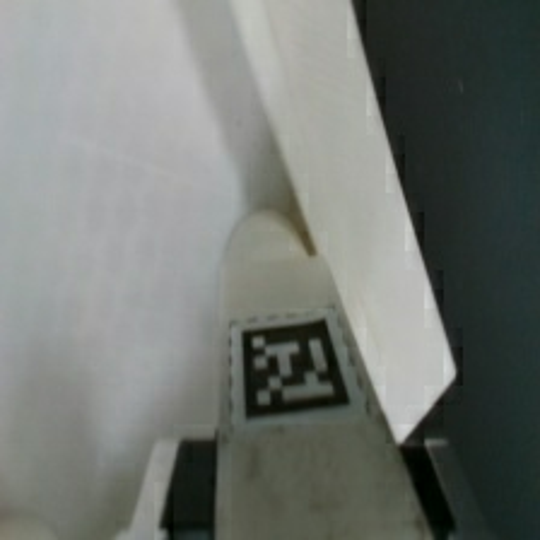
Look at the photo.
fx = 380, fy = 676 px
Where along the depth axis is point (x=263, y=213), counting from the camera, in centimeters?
Around 14 centimeters.
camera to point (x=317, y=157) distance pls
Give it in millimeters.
That's 111 millimeters.
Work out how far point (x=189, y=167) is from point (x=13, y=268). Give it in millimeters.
About 62 millimeters apart.
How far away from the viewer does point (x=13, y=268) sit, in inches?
Roughly 5 inches.
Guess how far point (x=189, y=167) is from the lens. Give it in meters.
Roughly 0.13 meters from the viewpoint.
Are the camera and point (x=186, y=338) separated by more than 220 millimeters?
No
